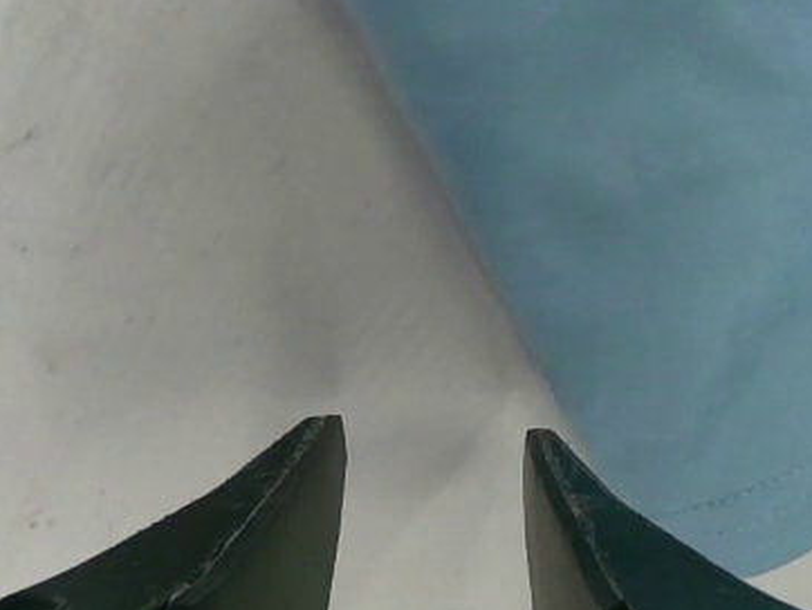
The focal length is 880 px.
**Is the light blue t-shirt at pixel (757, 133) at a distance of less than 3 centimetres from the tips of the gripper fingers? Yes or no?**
no

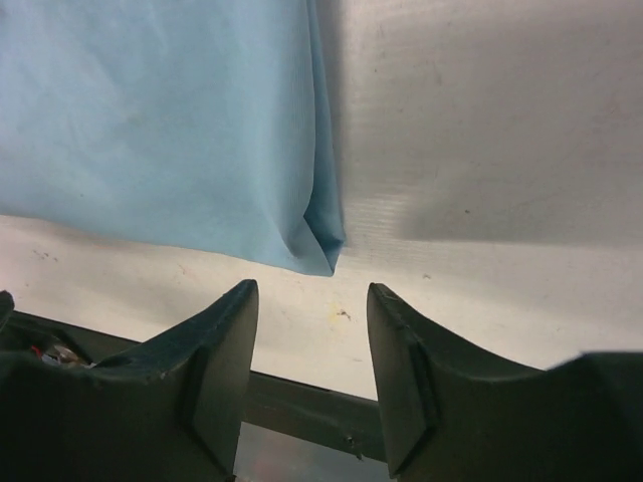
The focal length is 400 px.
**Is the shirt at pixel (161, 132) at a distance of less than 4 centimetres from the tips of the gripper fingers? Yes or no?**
no

